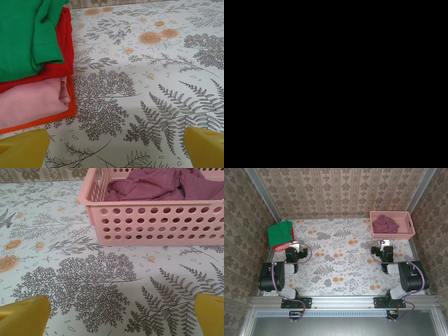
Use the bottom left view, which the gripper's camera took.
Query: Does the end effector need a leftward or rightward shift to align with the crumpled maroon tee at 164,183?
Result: right
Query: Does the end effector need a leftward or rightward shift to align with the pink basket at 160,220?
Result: right
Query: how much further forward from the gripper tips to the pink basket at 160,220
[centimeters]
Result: 10.7
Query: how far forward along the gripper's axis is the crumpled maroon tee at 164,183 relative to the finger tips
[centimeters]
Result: 17.9
